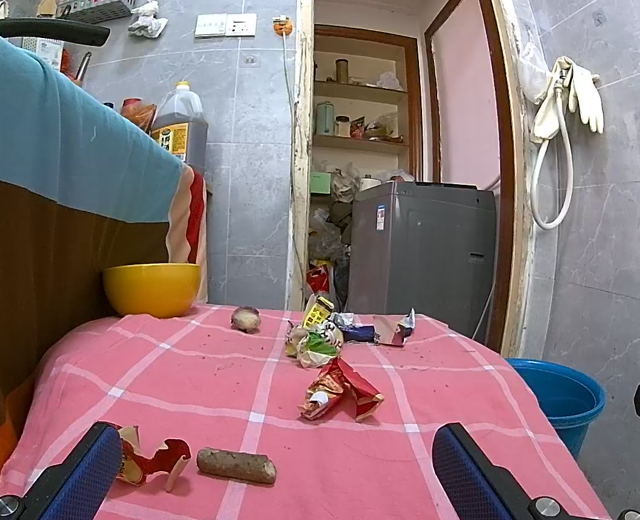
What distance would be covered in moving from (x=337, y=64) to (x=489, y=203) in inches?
55.34

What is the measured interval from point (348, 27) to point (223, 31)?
5.293 feet

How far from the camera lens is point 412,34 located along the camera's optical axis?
7.164ft

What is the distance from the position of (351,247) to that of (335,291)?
0.258 meters

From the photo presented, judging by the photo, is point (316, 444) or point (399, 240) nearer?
point (316, 444)

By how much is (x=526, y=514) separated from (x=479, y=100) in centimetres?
188.8

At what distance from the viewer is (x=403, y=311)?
54.49 inches

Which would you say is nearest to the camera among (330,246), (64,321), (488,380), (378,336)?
(488,380)

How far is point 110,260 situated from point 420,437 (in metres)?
0.418

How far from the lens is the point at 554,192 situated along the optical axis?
102.7cm

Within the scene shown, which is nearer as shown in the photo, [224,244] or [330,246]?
[224,244]

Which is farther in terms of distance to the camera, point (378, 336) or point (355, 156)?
point (355, 156)

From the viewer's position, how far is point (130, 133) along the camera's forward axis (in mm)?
362

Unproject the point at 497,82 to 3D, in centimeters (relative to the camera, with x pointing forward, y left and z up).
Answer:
(112.3, -64.8, 65.9)

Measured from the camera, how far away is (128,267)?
1.318 feet

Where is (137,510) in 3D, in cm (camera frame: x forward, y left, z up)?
(12.4, 8.0, -11.1)

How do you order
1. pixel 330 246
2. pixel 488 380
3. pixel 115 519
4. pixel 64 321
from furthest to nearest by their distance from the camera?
1. pixel 330 246
2. pixel 64 321
3. pixel 488 380
4. pixel 115 519

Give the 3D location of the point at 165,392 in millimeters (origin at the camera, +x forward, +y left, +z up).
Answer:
(238, 111, -94)

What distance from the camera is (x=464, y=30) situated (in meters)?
1.610

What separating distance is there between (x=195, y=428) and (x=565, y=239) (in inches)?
46.68

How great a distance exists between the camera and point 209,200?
0.921m

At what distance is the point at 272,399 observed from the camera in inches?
9.75

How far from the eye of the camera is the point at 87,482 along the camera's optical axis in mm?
70
